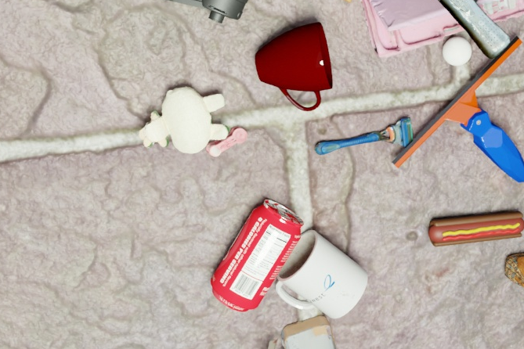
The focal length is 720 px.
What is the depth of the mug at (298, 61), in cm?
92.5
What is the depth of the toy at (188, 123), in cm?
91.3
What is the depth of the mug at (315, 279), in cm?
100.8
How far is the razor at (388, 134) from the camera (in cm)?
100.3
